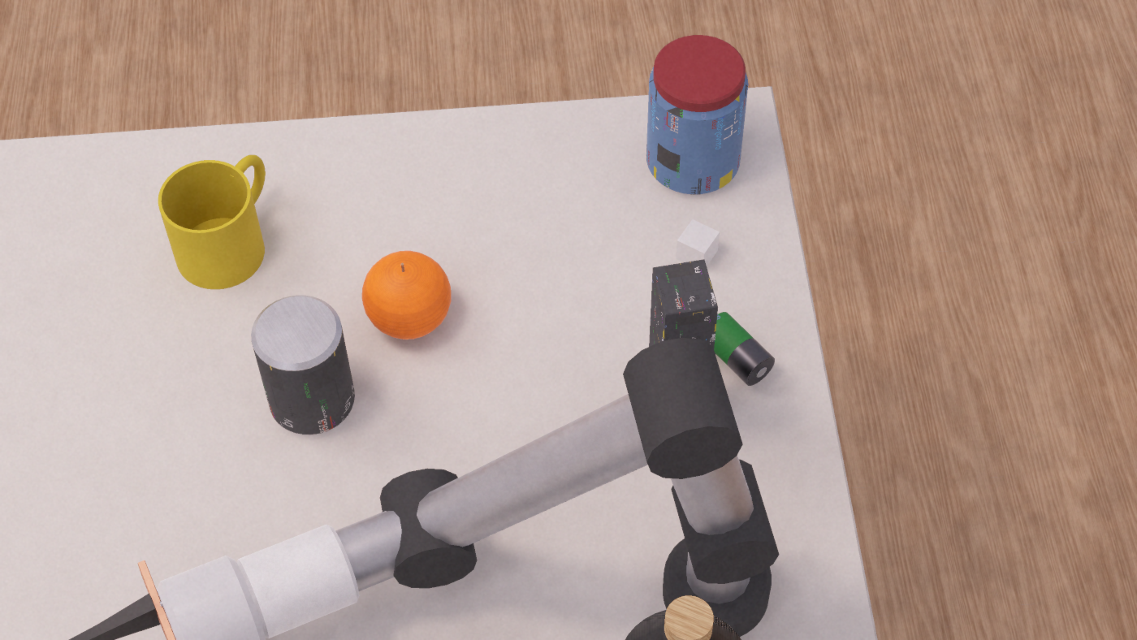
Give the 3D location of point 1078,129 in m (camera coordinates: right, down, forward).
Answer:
(0.750, -0.280, 2.757)

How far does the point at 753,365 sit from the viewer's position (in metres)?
1.597

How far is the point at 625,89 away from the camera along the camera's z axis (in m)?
2.809

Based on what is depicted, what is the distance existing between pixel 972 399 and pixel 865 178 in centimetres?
39.2

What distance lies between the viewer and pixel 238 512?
1557mm

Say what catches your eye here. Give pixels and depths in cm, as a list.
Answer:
- can (304, 364): 151.0 cm
- battery (741, 351): 160.5 cm

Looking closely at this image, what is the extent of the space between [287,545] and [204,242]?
1.073ft

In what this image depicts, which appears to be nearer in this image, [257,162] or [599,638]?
[599,638]

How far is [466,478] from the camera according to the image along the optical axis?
1.404 m

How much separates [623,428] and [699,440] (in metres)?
0.063

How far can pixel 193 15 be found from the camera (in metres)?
2.903

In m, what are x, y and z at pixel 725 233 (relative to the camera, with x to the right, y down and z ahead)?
(0.144, -0.079, 1.715)

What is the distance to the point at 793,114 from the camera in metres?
2.778

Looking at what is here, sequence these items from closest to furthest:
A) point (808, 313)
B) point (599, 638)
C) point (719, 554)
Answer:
1. point (719, 554)
2. point (599, 638)
3. point (808, 313)

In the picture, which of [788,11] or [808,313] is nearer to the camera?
[808,313]

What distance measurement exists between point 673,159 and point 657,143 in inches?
0.82

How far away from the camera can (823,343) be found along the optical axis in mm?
2549

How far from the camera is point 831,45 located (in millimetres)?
2856
